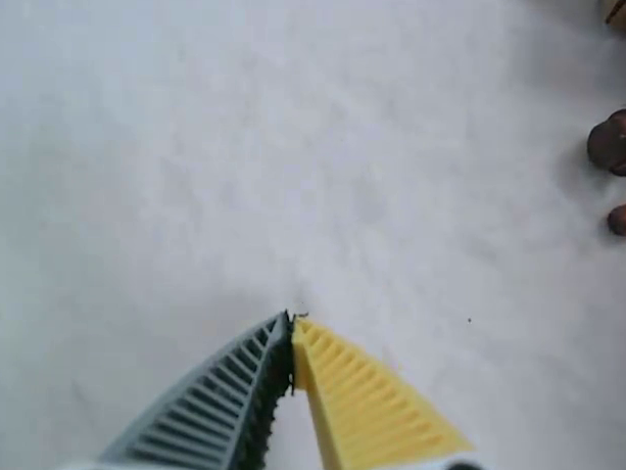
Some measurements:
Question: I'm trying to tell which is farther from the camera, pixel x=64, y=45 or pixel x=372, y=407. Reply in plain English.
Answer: The more distant is pixel x=64, y=45.

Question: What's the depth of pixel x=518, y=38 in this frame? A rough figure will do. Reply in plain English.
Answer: Its depth is about 0.19 m.

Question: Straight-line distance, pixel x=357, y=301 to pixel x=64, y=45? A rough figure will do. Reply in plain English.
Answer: Close to 0.15 m.

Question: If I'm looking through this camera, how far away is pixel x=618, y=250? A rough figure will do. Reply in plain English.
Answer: I'd estimate 0.16 m.

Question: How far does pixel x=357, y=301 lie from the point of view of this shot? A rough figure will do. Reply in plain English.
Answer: The depth is 0.16 m.

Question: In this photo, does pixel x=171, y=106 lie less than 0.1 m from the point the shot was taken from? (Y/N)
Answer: N

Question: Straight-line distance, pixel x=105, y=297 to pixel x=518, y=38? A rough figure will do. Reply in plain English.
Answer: Best guess: 0.18 m.

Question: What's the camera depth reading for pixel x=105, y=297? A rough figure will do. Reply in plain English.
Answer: Approximately 0.15 m.

